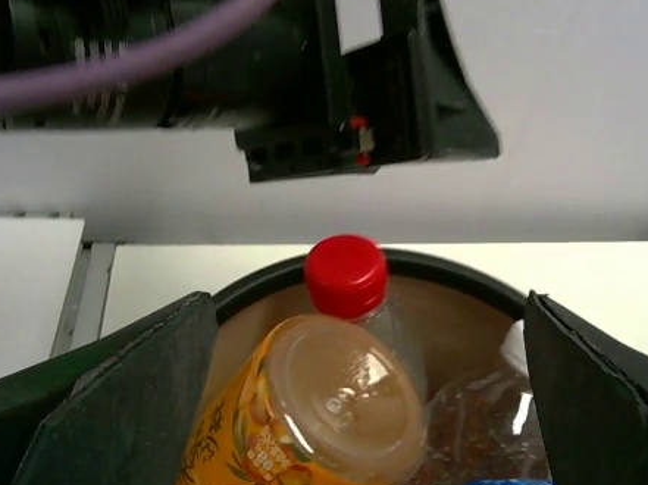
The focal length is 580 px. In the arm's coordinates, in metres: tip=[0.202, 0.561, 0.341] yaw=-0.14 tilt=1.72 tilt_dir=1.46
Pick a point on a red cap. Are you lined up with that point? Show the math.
Red cap: pixel (344, 268)
Where the gripper would land if lowered vertically: (342, 406)
Error right in the image ≈ -0.004 m
Error up in the image ≈ 0.059 m
Image right, in the arm's axes = (cos(yaw), sin(yaw)) = (cos(-0.14), sin(-0.14)) = (0.990, -0.140)
Image up, in the arm's axes = (-sin(yaw), cos(yaw)) = (0.140, 0.990)
Move = error right × image right + error up × image up = -0.004 × (0.990, -0.140) + 0.059 × (0.140, 0.990) = (0.004, 0.059) m
New position = tip + move = (0.202, 0.561) + (0.004, 0.059) = (0.206, 0.620) m
Distance to move = √(0.004² + 0.059²) = 0.059 m
Lined up (within 0.02 m)? 0.059 ≥ 0.02, so no
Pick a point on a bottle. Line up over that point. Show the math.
Bottle: pixel (315, 429)
Where the gripper would land if lowered vertically: (342, 406)
Error right in the image ≈ -0.008 m
Error up in the image ≈ -0.010 m
Image right, in the arm's axes = (cos(yaw), sin(yaw)) = (cos(-0.14), sin(-0.14)) = (0.990, -0.140)
Image up, in the arm's axes = (-sin(yaw), cos(yaw)) = (0.140, 0.990)
Move = error right × image right + error up × image up = -0.008 × (0.990, -0.140) + (-0.010) × (0.140, 0.990) = (-0.009, -0.009) m
New position = tip + move = (0.202, 0.561) + (-0.009, -0.009) = (0.193, 0.552) m
Distance to move = √((-0.009)² + (-0.009)²) = 0.013 m
Lined up to begin with (within 0.02 m)? 0.013 < 0.02, so yes
